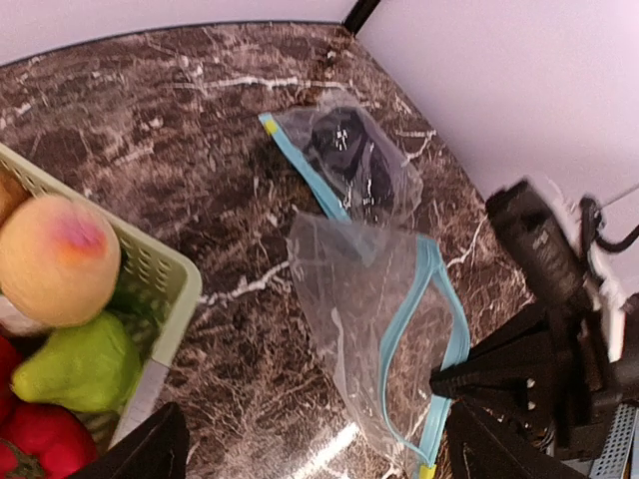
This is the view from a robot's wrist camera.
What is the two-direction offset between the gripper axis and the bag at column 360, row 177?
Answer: 48 millimetres to the right and 5 millimetres up, then it's aligned.
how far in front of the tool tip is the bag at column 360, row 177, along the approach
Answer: I'd say 289 millimetres.
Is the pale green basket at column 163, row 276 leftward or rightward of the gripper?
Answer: Easy: left.
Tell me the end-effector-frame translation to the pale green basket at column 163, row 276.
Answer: The fingertips will meet the pale green basket at column 163, row 276 after a gripper-frame move of 106 millimetres to the left, 26 millimetres down and 130 millimetres forward.
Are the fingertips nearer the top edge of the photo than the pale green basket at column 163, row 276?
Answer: No.
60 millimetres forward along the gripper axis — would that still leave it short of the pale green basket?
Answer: Yes
